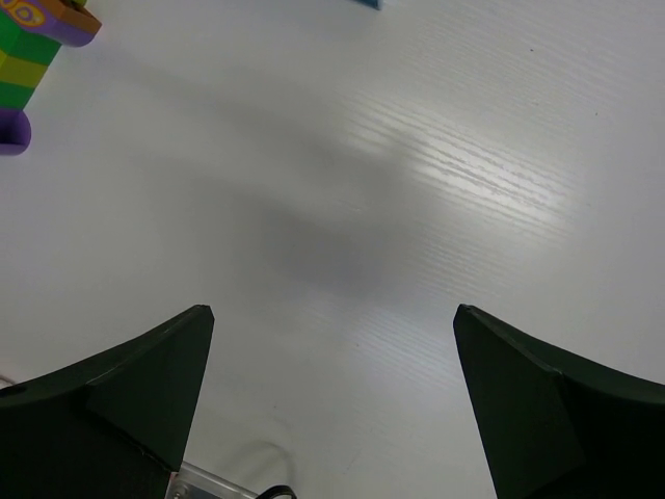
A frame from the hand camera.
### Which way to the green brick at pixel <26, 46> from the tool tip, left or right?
Left.

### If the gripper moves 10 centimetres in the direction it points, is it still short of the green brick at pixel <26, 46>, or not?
Yes.

